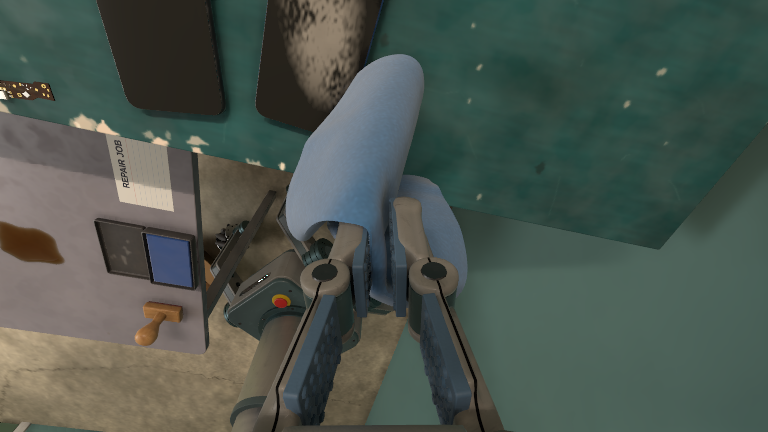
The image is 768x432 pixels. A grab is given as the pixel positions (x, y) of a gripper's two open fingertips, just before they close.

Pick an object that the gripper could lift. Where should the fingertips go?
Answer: [[133, 323], [172, 331]]

